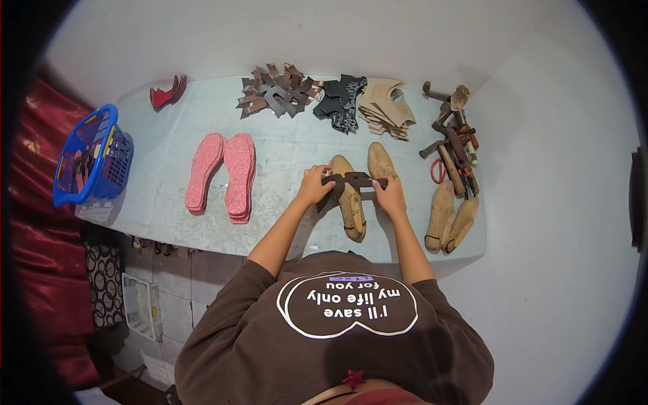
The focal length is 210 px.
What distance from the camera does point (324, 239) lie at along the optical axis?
0.58m

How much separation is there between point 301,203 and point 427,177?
0.44 m

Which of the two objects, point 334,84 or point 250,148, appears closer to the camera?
point 250,148

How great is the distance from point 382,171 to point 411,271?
306mm

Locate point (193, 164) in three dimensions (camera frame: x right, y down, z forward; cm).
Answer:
(-43.0, -11.3, 55.2)

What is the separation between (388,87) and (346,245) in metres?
0.58

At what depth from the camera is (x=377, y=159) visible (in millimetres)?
610

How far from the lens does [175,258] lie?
3.603 feet

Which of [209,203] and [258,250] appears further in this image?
[209,203]

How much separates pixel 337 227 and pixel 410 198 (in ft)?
0.83

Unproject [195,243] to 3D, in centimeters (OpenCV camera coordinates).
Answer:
(-40.6, 13.2, 52.7)

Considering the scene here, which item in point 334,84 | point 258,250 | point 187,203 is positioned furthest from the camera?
point 334,84

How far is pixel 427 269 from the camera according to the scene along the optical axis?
0.39m

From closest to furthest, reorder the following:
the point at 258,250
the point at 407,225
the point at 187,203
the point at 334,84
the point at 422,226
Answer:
the point at 258,250
the point at 407,225
the point at 187,203
the point at 422,226
the point at 334,84

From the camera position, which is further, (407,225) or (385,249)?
(385,249)

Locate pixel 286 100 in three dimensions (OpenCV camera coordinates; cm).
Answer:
(-15.0, -34.8, 65.7)

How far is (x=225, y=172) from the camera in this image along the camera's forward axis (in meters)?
0.58

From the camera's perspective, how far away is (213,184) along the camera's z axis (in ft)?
1.89

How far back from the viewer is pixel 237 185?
545 mm

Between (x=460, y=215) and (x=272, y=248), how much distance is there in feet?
1.92

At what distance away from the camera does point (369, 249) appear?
56.8 centimetres

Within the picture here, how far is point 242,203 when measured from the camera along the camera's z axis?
0.53 m

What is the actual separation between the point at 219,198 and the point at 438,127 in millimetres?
813
